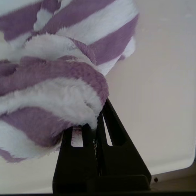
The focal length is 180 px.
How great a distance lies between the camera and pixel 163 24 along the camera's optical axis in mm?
237

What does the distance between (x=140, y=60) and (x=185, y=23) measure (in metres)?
0.082

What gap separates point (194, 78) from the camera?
0.273 meters

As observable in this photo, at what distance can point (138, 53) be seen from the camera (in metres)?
0.232

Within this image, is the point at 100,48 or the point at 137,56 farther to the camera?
the point at 137,56

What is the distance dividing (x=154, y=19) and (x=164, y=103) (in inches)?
4.47

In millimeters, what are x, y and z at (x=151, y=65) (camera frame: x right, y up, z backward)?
(70, 43, -243)

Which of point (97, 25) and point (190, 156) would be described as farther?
point (190, 156)

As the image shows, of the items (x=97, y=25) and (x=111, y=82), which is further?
(x=111, y=82)

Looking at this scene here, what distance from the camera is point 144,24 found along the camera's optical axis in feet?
0.747

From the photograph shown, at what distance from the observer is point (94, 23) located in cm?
16.6

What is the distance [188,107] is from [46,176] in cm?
22.7

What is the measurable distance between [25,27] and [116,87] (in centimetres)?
12.8

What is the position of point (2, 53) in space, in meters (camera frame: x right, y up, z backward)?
(-0.103, 0.048, -0.177)

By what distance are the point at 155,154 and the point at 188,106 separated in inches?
3.40

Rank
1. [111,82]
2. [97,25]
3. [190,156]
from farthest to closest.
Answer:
[190,156] → [111,82] → [97,25]

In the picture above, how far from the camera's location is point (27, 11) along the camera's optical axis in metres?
0.170

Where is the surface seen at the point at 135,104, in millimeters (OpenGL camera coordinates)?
(49, -9, -245)

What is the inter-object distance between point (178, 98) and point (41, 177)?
22.0cm

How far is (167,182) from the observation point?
4.624 ft

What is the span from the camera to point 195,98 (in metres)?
0.281

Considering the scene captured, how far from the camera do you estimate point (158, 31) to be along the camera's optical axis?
0.777ft

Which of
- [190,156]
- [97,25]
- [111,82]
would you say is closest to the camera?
[97,25]
